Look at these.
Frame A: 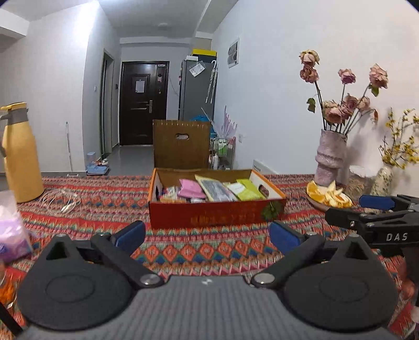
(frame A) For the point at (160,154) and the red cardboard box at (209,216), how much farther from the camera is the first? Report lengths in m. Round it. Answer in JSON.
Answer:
{"answer_m": 0.8}
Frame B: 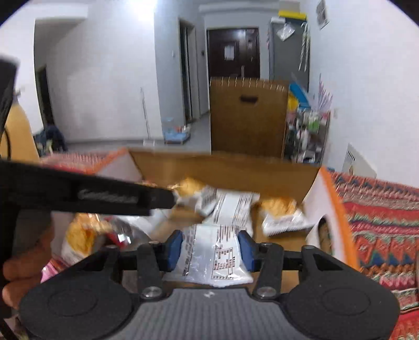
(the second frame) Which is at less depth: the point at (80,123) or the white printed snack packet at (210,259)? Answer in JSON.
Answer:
{"answer": "white printed snack packet at (210,259)"}
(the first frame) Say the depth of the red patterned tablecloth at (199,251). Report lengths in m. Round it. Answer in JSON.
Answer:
{"answer_m": 0.4}
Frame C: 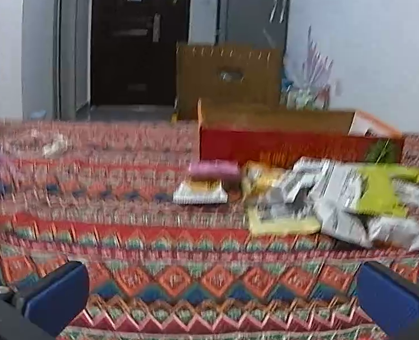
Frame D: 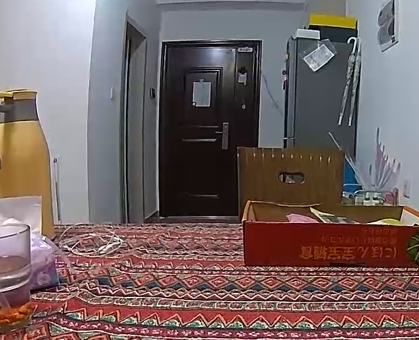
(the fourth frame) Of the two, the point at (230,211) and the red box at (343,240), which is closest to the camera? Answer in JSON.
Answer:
{"answer": "red box at (343,240)"}
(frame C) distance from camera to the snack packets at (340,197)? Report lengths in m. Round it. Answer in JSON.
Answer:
{"answer_m": 0.5}
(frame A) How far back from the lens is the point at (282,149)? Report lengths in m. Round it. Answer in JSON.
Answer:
{"answer_m": 1.3}
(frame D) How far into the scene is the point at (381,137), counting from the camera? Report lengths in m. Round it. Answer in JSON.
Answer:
{"answer_m": 2.6}
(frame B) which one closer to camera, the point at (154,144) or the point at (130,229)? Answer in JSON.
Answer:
{"answer": "point at (130,229)"}
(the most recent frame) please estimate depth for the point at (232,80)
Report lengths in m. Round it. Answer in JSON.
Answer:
{"answer_m": 5.1}
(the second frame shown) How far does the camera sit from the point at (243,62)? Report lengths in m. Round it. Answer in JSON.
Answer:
{"answer_m": 3.6}
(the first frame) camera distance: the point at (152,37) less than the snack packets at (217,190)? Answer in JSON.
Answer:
{"answer": false}
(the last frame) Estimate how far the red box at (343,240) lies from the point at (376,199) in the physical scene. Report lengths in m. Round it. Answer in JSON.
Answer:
{"answer_m": 1.7}
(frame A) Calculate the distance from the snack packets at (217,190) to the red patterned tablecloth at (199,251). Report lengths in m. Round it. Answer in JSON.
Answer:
{"answer_m": 0.2}
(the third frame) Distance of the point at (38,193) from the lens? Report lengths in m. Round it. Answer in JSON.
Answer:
{"answer_m": 0.5}
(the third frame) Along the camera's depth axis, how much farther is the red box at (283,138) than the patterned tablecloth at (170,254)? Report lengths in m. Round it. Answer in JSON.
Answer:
{"answer_m": 0.2}
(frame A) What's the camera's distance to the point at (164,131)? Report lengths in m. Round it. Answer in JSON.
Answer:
{"answer_m": 1.2}
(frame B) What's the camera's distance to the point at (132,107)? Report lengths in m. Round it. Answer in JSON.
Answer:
{"answer_m": 2.5}
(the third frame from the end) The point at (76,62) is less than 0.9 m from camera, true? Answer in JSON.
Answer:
{"answer": false}
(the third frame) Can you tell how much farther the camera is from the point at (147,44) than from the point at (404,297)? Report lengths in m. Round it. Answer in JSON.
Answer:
{"answer_m": 4.7}
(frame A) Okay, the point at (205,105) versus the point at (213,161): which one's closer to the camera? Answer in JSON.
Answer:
{"answer": "point at (213,161)"}
